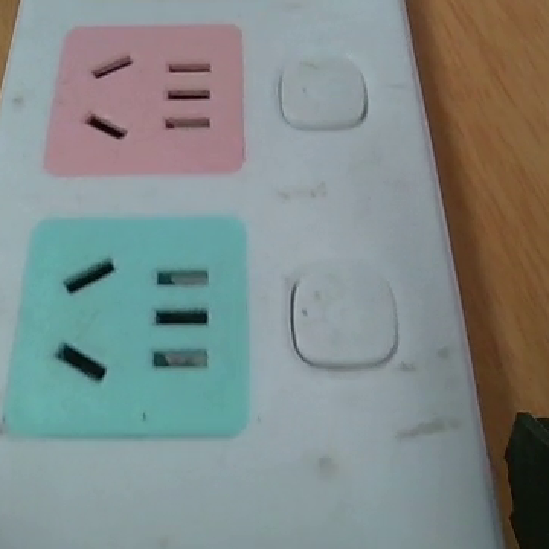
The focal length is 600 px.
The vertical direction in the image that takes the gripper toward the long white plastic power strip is up.
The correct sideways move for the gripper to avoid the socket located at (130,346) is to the right.
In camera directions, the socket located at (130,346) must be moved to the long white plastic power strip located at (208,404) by 1 centimeter to the right, 1 centimeter down and 0 centimeters back.
